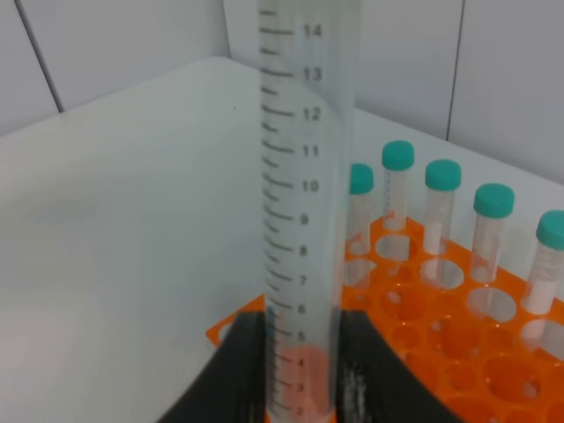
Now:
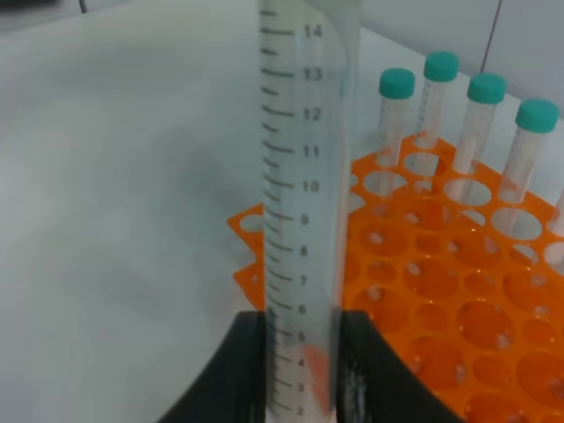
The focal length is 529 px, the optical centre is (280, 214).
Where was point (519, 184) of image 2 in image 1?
[489, 260]
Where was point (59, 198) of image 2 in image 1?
[42, 314]
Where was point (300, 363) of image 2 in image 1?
moved
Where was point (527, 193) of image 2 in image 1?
[498, 269]
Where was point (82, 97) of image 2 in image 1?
[62, 201]
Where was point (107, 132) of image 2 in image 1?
[87, 236]
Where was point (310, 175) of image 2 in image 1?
moved
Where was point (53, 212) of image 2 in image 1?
[37, 330]
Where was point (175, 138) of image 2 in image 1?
[155, 234]
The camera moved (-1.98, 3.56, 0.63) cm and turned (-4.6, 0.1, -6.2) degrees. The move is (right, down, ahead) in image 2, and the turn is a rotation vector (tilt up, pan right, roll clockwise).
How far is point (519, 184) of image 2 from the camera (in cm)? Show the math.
In image 1: (489, 260)
Lens distortion: small
Corrected for the turn = (489, 260) rotated by (4.6, -0.1, 6.2) degrees = (483, 240)
Shift in y = 240 − 184 = 56 px
Pixels from centre = 240 − 214 = 26 px
Depth = (focal length × move down − pixels from centre × move ahead) ÷ shift = (529 × 3.56 − 26 × 0.63) ÷ 56 = (1883.24 − 16.38) ÷ 56 = 1866.86 ÷ 56 = 33.3 cm
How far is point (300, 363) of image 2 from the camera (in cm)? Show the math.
In image 1: it moved, so can't triangulate
Depth by eye ≈ 10.5 cm
